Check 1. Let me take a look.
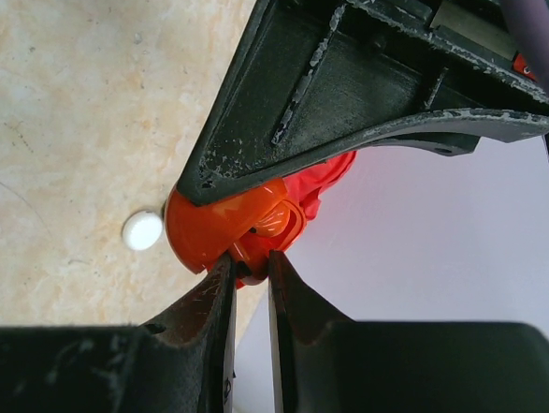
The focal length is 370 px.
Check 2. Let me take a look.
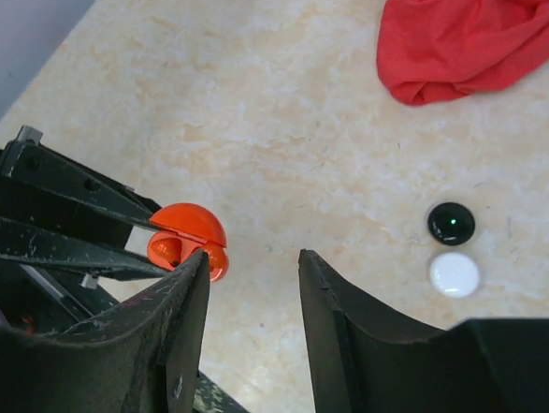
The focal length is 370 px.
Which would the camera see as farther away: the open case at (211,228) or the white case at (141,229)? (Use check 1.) The more distant is the white case.
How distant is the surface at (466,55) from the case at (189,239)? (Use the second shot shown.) ~389 millimetres
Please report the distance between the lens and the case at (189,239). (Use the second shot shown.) 202 millimetres.
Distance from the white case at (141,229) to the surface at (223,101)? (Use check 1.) My estimate is 329 millimetres.
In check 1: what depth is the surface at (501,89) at Roughly 115 millimetres from the viewpoint.
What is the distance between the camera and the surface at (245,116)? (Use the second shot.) I'd say 510 millimetres.
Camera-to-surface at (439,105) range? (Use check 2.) Roughly 463 millimetres.
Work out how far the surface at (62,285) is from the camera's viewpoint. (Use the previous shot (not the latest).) Roughly 381 millimetres from the viewpoint.
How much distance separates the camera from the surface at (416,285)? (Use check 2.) Its depth is about 410 millimetres.
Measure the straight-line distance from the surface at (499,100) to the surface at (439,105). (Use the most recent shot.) Around 70 millimetres, point to point.
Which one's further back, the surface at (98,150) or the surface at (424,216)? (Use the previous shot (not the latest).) It would be the surface at (424,216).
